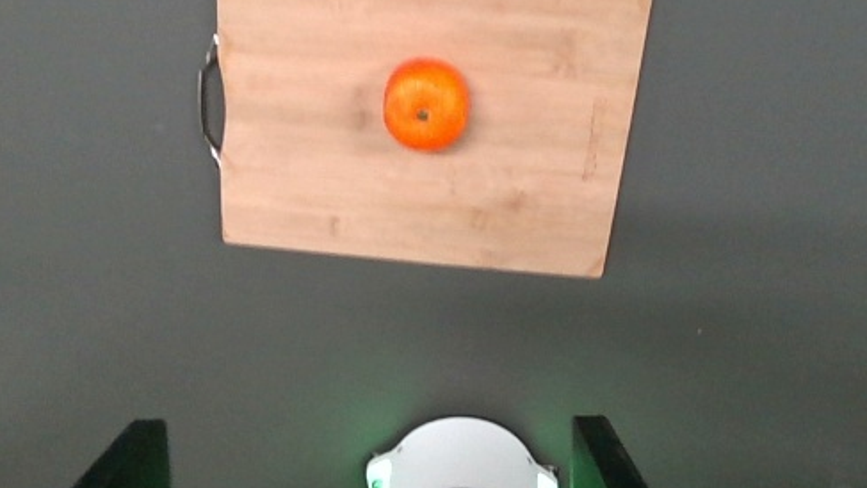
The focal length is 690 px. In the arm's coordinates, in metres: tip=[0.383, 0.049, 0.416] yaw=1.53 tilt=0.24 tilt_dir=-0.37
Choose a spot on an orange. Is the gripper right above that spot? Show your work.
Orange: at (424, 95)
Going straight down, the gripper lands at: (440, 135)
Offset right in the picture ~ -0.010 m
Offset up in the picture ~ 0.030 m
Picture right, in the arm's axes = (cos(yaw), sin(yaw)) = (cos(1.53), sin(1.53)) = (0.041, 0.999)
Picture up, in the arm's axes = (-sin(yaw), cos(yaw)) = (-0.999, 0.041)
Move = offset right * picture right + offset up * picture up = -0.010 * (0.041, 0.999) + 0.030 * (-0.999, 0.041) = (-0.030, -0.009) m
Goal = tip + move = (0.383, 0.049) + (-0.030, -0.009) = (0.353, 0.040) m
Length of the move = sqrt((-0.030)**2 + (-0.009)**2) = 0.031 m
Lined up (within 0.02 m)? 0.031 >= 0.02, so no
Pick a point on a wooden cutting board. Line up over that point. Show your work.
Wooden cutting board: at (314, 32)
Going straight down, the gripper lands at: (440, 135)
Offset right in the picture ~ -0.100 m
Offset up in the picture ~ 0.070 m
Picture right, in the arm's axes = (cos(yaw), sin(yaw)) = (cos(1.53), sin(1.53)) = (0.041, 0.999)
Picture up, in the arm's axes = (-sin(yaw), cos(yaw)) = (-0.999, 0.041)
Move = offset right * picture right + offset up * picture up = -0.100 * (0.041, 0.999) + 0.070 * (-0.999, 0.041) = (-0.074, -0.097) m
Goal = tip + move = (0.383, 0.049) + (-0.074, -0.097) = (0.309, -0.048) m
Length of the move = sqrt((-0.074)**2 + (-0.097)**2) = 0.122 m
Lined up before moving (within 0.02 m)? 0.122 >= 0.02, so no
